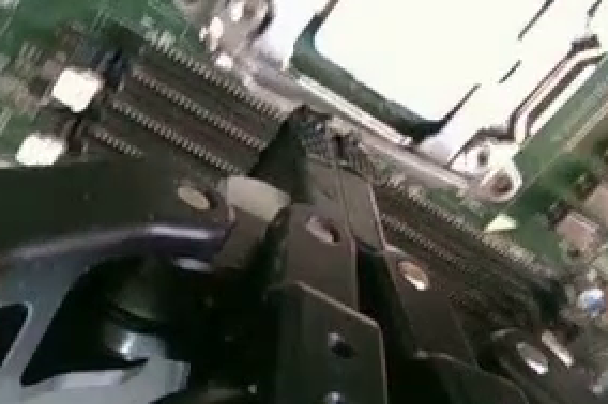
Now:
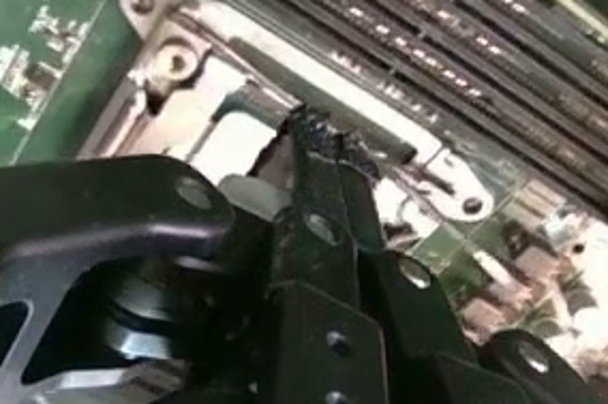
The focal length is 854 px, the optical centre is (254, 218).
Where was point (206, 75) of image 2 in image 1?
out of view
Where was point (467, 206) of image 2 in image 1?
out of view
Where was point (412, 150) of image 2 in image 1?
out of view
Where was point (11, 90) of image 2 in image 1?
out of view
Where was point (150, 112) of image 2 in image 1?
out of view
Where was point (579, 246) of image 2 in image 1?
out of view
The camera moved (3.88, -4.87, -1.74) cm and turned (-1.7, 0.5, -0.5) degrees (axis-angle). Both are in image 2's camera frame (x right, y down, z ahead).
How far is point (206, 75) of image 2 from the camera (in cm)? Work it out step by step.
Match in image 1: out of view, so can't triangulate
Depth by eye ≈ 18.7 cm
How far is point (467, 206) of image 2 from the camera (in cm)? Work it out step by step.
Match in image 1: out of view, so can't triangulate
Depth by eye ≈ 21.1 cm
